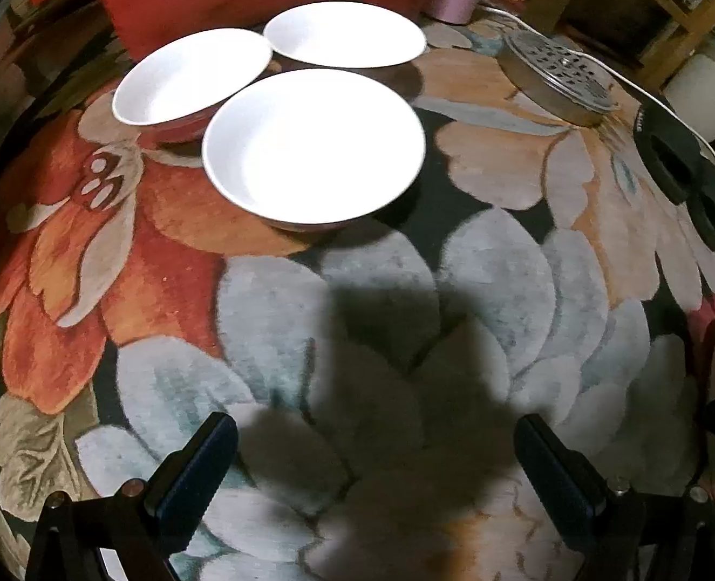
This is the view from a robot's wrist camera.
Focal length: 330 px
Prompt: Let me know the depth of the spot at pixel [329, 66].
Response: about 166 mm

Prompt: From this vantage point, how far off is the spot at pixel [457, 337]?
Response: about 174 mm

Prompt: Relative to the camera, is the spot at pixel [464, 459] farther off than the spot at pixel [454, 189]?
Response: nope

